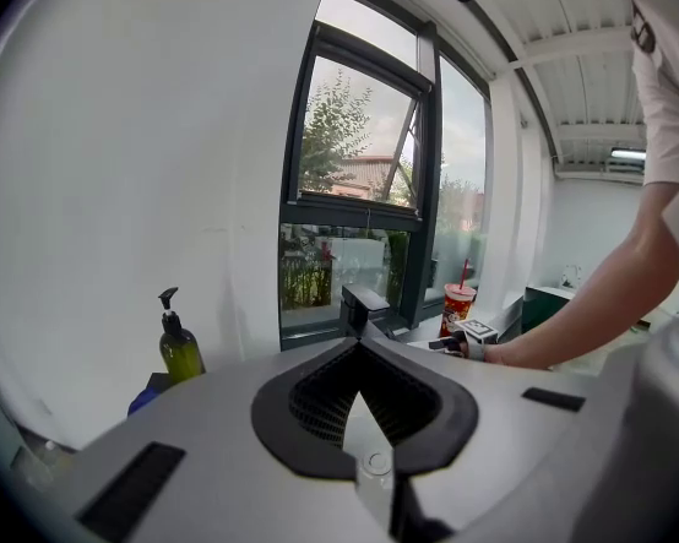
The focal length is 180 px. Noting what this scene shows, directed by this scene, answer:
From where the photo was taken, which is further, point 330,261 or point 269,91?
point 330,261

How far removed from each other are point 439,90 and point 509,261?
1321mm

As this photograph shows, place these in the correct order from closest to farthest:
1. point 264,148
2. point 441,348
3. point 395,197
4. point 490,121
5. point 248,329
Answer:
point 441,348
point 264,148
point 248,329
point 395,197
point 490,121

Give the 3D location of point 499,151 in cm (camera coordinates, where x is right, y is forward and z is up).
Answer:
(126.8, 97.2, 93.6)

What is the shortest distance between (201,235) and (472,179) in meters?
1.818

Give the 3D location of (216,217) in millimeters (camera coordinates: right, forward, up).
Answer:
(-246, 325, 101)

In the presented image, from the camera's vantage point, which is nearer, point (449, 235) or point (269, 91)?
point (269, 91)

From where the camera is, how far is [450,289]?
18.41 inches

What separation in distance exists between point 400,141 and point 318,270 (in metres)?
0.815

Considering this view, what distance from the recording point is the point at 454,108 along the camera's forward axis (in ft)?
3.060

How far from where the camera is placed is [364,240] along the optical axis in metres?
0.954

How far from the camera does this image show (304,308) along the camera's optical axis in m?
0.961

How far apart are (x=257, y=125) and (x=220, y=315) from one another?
413mm

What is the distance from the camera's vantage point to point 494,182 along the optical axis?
107.2 cm

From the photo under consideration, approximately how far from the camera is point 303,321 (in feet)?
3.212

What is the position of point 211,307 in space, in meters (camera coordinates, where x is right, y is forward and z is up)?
(-0.280, 0.367, -0.082)

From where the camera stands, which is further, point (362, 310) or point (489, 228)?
point (489, 228)

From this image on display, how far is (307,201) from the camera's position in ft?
2.122

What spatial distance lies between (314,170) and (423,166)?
595mm

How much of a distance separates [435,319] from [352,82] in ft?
4.969

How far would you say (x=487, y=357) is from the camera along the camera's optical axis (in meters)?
0.241

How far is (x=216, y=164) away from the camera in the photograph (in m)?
0.293

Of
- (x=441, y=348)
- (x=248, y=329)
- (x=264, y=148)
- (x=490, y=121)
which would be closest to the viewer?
(x=441, y=348)
